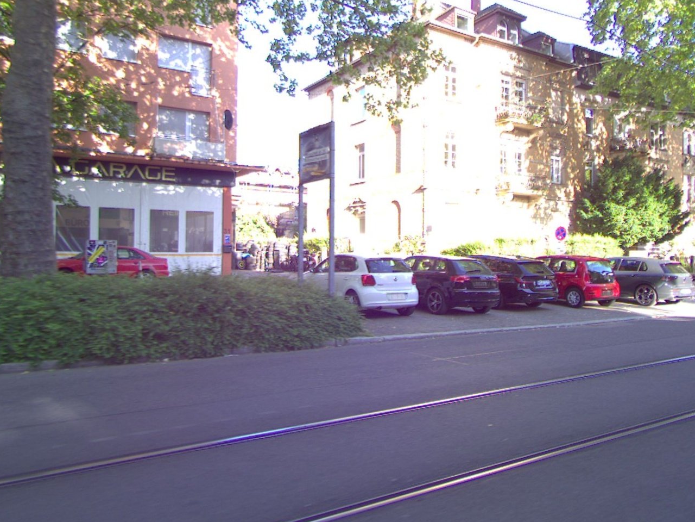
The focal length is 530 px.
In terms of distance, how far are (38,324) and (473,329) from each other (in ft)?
25.5

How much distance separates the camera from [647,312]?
1484 centimetres

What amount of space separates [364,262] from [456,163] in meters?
19.7

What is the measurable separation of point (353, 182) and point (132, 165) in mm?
16638

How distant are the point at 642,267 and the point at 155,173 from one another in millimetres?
17733

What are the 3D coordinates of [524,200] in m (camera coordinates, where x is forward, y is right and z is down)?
(32.83, 10.65, -3.53)

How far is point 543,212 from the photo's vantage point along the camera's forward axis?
34.3 meters

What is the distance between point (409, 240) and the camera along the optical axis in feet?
81.9

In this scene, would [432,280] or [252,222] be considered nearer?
[432,280]

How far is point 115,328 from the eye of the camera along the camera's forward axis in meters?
7.49

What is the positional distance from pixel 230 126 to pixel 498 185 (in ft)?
52.7

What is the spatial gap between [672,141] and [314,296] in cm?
4307

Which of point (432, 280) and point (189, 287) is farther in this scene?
point (432, 280)

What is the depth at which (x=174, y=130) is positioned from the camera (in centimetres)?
2150

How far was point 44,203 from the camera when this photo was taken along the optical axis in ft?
28.0

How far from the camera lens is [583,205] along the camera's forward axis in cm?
3485

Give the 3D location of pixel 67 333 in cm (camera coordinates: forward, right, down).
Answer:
(712, -381, 94)

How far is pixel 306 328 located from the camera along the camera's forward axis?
30.1 feet

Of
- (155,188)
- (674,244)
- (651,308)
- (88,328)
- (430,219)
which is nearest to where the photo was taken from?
(88,328)

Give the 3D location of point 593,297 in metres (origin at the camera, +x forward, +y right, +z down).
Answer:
(17.34, 7.75, 1.08)

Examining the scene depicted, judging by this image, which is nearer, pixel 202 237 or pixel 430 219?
pixel 202 237

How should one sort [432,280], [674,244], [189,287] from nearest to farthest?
[189,287]
[432,280]
[674,244]

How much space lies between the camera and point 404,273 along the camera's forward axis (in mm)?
12440
